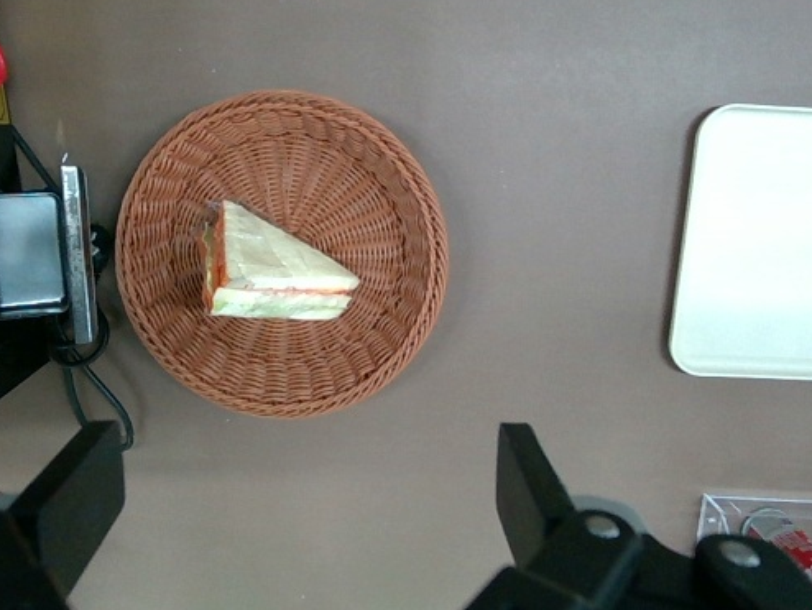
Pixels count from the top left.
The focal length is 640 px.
I'm about to grab the round reddish-brown wicker basket @ [375, 176]. How wide is it? Give it in mm. -> Roughly 291 millimeters.
how far is it the sandwich @ [273, 270] to the cream-beige tray @ [794, 244]
Give it in mm. -> Roughly 501 millimeters.
I'm trying to figure out if the cream-beige tray @ [794, 244] or the sandwich @ [273, 270] is closer to the camera. Which? -> The sandwich.
